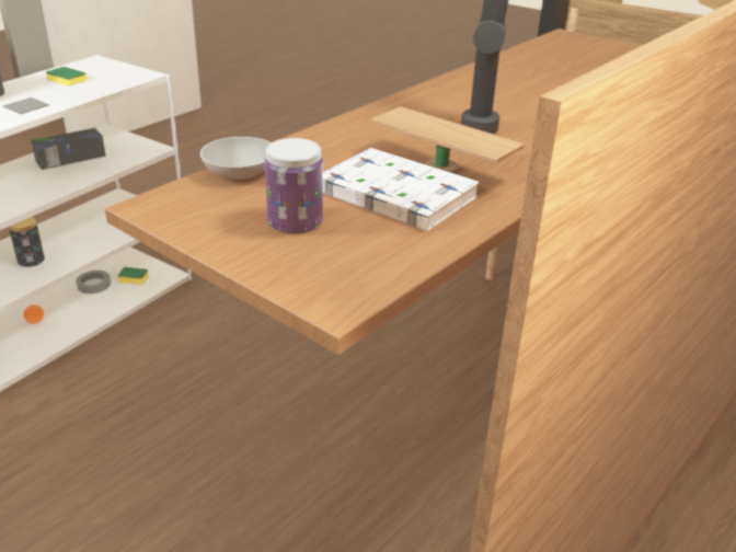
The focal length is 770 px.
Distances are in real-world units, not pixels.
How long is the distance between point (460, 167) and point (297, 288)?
498 mm

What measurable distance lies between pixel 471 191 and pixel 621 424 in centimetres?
44.6

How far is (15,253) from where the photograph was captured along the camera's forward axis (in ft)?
7.000

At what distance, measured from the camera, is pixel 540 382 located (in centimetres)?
86.0

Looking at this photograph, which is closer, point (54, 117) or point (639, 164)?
point (639, 164)

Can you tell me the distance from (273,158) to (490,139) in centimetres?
41.5

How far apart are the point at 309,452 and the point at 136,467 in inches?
16.83

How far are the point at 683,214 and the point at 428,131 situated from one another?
0.479 metres

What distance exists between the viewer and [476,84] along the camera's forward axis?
1.514 meters

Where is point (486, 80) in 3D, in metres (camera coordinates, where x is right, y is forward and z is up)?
(0.230, 1.502, 0.379)

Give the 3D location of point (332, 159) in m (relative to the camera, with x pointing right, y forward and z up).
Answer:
(-0.067, 1.441, 0.219)

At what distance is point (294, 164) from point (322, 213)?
0.111 m

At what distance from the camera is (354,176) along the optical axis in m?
1.315

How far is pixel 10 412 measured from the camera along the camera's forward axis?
78.85 inches

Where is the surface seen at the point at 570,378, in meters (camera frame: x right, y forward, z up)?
(0.243, 0.939, -0.123)

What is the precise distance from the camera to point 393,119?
141.8 cm

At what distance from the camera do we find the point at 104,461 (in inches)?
73.59

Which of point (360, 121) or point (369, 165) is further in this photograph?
point (360, 121)

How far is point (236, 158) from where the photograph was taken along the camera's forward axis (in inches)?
55.65

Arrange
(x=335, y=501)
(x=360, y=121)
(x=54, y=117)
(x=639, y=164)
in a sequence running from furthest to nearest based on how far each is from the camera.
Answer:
(x=54, y=117) > (x=335, y=501) > (x=360, y=121) > (x=639, y=164)

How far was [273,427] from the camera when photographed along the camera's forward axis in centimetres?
199.3

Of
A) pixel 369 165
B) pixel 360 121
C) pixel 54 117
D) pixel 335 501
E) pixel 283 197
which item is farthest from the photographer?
pixel 54 117
